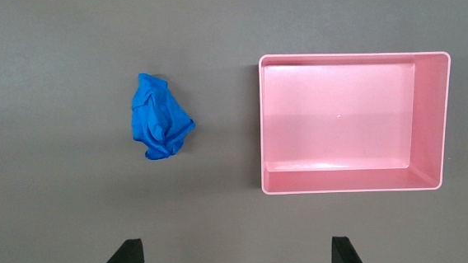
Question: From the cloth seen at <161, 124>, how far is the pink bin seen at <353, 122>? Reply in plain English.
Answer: Approximately 367 mm.

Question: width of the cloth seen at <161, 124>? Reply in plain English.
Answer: The cloth seen at <161, 124>: about 96 mm.

